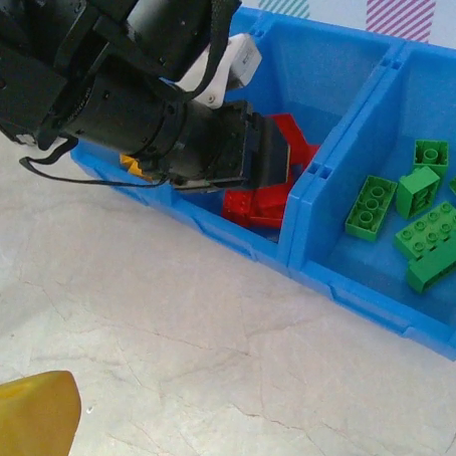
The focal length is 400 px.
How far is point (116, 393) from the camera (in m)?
0.38
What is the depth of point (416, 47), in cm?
36.2
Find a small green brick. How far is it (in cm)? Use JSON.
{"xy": [417, 190], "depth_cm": 36.3}
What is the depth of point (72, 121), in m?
0.22
